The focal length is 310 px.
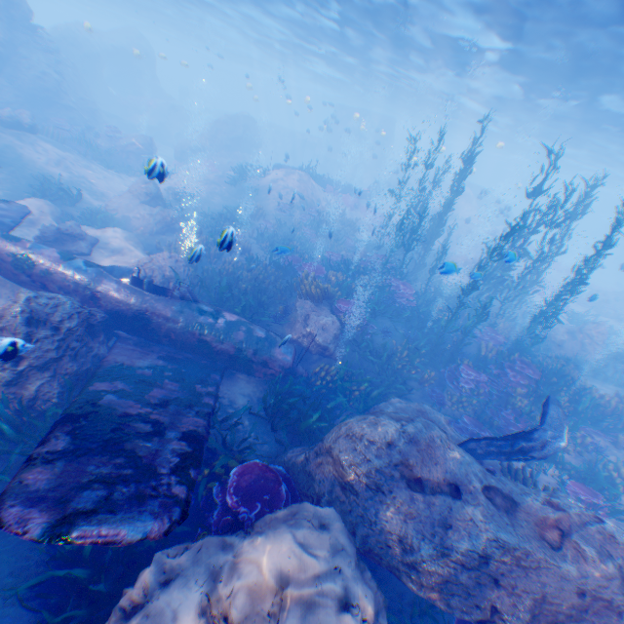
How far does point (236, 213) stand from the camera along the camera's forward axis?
63.1 ft

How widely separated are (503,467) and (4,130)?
2516cm

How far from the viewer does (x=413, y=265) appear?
1842cm

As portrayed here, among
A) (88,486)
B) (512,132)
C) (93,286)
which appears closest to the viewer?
(88,486)

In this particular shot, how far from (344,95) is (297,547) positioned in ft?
192

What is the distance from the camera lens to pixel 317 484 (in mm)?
6051

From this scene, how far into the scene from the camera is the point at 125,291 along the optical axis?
26.3 feet

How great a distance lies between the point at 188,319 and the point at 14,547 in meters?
5.09

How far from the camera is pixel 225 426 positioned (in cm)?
726

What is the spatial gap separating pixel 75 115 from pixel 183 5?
52.7 feet

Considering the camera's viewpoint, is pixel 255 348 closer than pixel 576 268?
Yes

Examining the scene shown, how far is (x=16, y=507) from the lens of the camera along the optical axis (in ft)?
9.92

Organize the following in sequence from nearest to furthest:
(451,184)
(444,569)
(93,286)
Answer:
(444,569)
(93,286)
(451,184)

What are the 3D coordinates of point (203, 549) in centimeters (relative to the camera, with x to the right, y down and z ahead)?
(-145, 317, 417)

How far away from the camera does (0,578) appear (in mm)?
4230

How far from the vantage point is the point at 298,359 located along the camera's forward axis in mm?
9414

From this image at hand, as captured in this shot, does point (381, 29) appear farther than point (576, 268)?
Yes

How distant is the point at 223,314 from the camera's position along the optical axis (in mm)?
8820

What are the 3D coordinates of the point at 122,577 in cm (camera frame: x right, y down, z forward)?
(-273, 383, 449)

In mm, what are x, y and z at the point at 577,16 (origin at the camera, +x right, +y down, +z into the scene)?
(9919, -11048, 11648)

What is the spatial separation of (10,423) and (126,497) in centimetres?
407

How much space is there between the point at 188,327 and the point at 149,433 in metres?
3.83

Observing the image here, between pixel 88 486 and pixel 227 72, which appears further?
pixel 227 72
